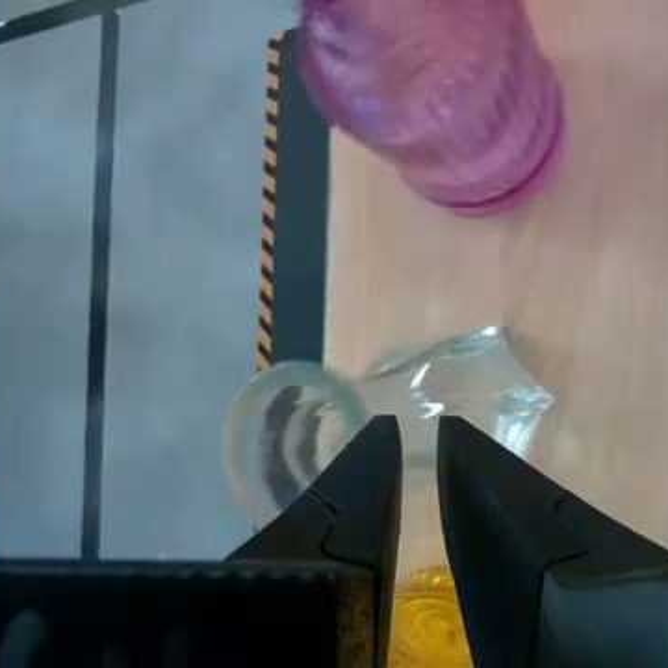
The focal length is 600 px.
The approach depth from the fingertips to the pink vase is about 6 cm.
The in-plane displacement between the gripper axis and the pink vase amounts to 0 cm to the right and 7 cm up.
